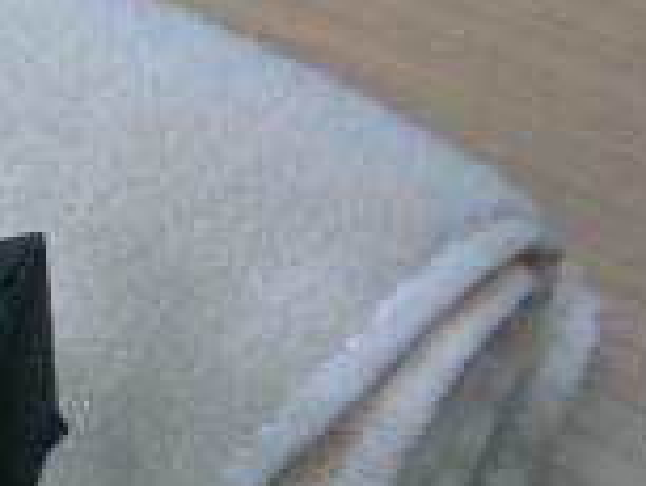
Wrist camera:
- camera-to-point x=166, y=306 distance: 108 millimeters
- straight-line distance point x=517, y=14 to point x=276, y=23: 50 millimeters
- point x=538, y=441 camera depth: 128 millimeters
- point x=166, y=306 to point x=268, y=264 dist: 13 millimeters
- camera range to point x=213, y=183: 113 millimeters
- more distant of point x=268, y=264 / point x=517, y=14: Point x=517, y=14
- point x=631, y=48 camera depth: 183 millimeters
